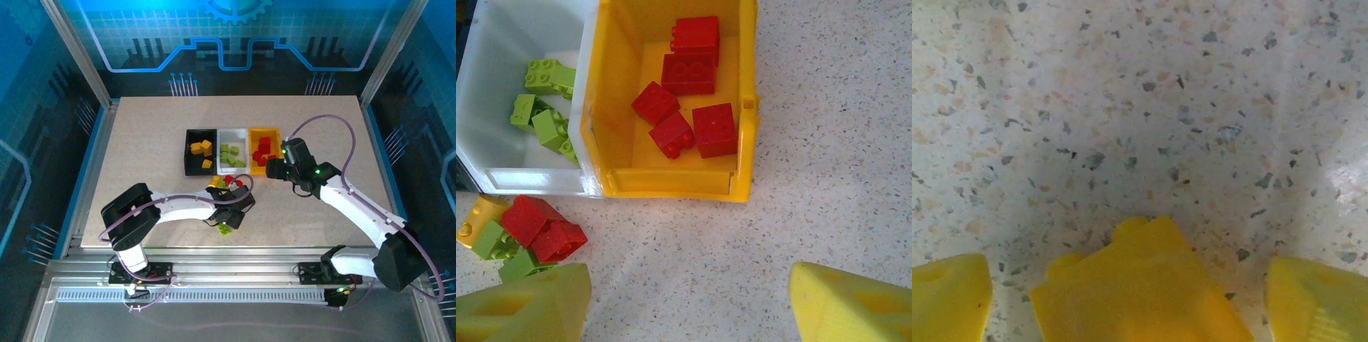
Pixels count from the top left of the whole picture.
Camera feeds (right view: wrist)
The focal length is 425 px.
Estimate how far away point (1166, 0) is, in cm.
8.9
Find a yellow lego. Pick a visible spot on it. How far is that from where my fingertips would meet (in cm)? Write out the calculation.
Where the fingertips would meet: at (1126, 276), depth: about 9.3 cm
Yellow lego: at (1137, 323), depth: about 7.2 cm
Forward = object depth - fingertip depth = 7.2 - 9.3 = -2.1 cm
Right of the fingertips: about 0.2 cm
Down from the fingertips: about 0.0 cm
Straight-line distance = sqrt(forward^2 + right^2 + down^2) = sqrt((-2.1)^2 + 0.2^2 + 0.0^2) = 2.1 cm
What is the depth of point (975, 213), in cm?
10.0
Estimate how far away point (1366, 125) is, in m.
0.089
